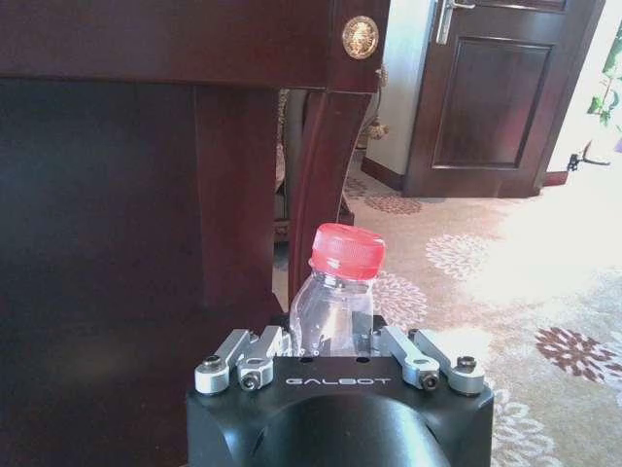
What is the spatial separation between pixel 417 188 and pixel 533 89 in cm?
68.0

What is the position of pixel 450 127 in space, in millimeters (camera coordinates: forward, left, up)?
(1804, -682, 515)

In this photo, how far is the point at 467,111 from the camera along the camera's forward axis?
5.786 feet

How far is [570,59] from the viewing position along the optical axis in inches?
66.60

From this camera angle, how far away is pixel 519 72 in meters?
1.70

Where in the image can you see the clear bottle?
(332, 306)

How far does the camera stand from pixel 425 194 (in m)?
1.96

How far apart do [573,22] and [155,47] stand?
1959 millimetres

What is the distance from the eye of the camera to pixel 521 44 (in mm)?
1637

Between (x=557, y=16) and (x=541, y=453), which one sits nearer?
(x=541, y=453)

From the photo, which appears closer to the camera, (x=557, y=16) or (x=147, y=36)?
(x=147, y=36)

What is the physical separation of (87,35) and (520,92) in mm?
1919

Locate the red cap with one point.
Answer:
(347, 251)

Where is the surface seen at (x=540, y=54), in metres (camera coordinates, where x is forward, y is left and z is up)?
(1.669, -1.033, 0.802)

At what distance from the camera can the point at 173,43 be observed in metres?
0.35

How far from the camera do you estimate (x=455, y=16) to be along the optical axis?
1559mm

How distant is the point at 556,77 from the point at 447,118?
1.683ft

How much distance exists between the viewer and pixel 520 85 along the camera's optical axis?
173.6 centimetres

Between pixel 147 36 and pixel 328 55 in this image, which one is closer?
pixel 147 36
